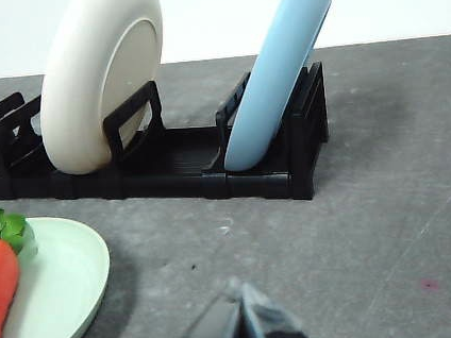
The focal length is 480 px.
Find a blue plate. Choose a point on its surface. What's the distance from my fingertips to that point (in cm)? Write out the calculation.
Where the fingertips would meet: at (242, 295), depth ~ 13.4 cm
Blue plate: at (303, 7), depth ~ 30.6 cm
Forward = object depth - fingertip depth = 30.6 - 13.4 = 17.2 cm
Right of the fingertips ~ 3.9 cm
Down from the fingertips ~ -15.0 cm
Distance = sqrt(forward**2 + right**2 + down**2) = sqrt(17.2**2 + 3.9**2 + (-15.0)**2) = 23.2 cm
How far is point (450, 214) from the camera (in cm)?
34.5
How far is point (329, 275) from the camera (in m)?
0.314
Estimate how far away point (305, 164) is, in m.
0.382
